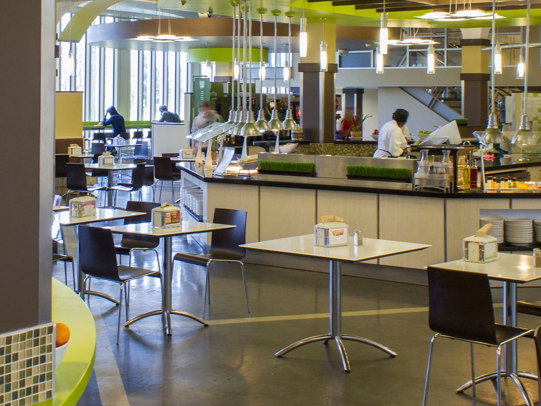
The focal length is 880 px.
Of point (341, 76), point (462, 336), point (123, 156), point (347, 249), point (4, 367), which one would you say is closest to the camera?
point (4, 367)

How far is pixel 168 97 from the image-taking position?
2763cm

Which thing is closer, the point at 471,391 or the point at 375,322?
the point at 471,391

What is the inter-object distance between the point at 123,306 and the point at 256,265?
7.59 feet

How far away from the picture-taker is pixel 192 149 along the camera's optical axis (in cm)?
1430

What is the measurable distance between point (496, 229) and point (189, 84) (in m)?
20.7

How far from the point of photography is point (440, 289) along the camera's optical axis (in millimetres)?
4810

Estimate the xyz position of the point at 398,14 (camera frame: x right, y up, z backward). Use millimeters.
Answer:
(1877, 2784, -13228)

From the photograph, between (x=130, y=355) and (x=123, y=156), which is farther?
(x=123, y=156)

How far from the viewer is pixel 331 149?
13955 millimetres

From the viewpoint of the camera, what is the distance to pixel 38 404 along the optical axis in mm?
2370

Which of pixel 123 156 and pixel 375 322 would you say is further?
pixel 123 156

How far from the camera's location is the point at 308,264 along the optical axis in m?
9.18

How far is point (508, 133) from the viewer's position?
9.46 m

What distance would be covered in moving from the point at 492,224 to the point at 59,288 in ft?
15.4

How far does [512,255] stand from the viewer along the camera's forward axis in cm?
575

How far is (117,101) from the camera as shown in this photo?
25.5 meters

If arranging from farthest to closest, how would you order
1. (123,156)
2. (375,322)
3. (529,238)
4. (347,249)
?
(123,156) > (529,238) > (375,322) > (347,249)

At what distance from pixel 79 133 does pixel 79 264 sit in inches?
395

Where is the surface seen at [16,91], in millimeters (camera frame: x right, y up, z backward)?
(-687, 301, -2337)

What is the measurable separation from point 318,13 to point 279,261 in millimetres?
4994

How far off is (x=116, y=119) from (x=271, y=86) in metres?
6.68

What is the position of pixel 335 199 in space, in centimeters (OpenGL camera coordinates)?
(64, 3, -887)
